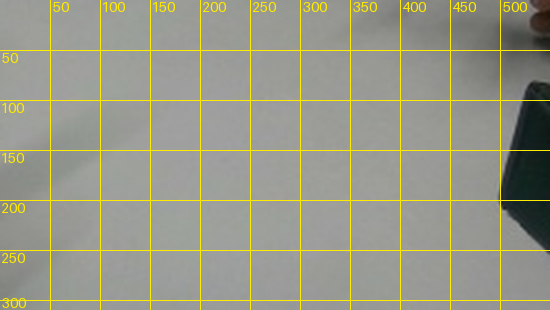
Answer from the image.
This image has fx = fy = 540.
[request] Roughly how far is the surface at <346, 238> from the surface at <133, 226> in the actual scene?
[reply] 8 cm
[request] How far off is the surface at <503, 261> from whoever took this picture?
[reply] 23 cm
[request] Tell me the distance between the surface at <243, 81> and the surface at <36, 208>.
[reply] 15 cm
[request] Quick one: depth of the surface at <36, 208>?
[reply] 20 cm
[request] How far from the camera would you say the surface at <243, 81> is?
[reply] 32 cm
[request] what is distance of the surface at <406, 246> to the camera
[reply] 22 cm
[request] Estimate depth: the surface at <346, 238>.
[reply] 22 cm
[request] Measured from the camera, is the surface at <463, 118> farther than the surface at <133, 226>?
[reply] yes
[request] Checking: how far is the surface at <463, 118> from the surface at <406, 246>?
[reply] 12 cm
